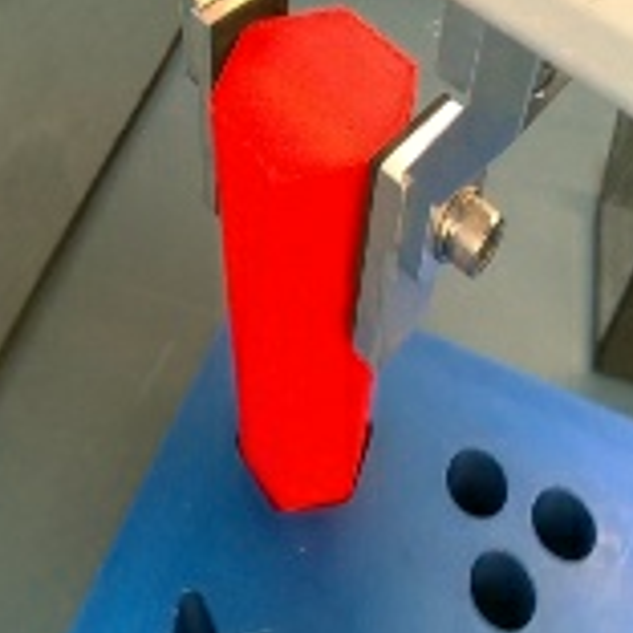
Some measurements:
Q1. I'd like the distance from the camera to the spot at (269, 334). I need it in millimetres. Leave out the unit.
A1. 140

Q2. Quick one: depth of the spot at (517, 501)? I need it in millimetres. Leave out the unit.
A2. 193

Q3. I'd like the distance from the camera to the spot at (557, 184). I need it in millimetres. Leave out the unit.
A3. 342

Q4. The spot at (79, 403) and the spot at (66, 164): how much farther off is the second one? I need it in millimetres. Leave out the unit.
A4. 48

